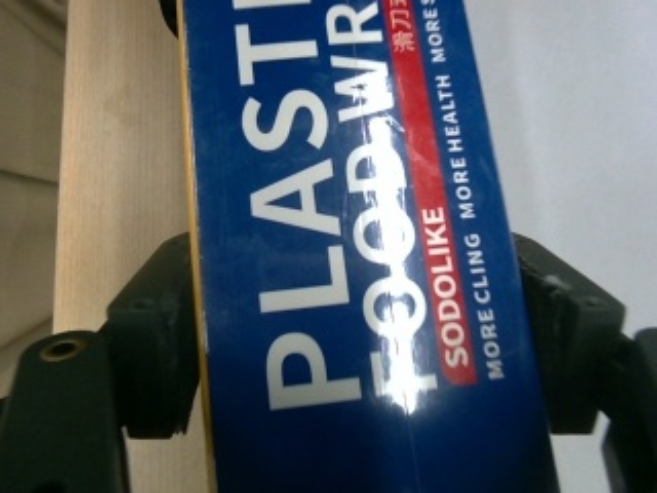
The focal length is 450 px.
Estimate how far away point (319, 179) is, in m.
0.078
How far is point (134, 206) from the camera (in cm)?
18.1
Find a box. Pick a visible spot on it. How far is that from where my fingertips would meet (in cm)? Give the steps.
Where the fingertips would meet: at (354, 272), depth ~ 11.2 cm
Box: at (372, 389), depth ~ 7.2 cm
Forward = object depth - fingertip depth = 7.2 - 11.2 = -4.0 cm
Right of the fingertips ~ 0.0 cm
Down from the fingertips ~ 1.6 cm
Straight-line distance = sqrt(forward**2 + right**2 + down**2) = sqrt((-4.0)**2 + 0.0**2 + 1.6**2) = 4.3 cm
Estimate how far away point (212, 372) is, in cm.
7.2
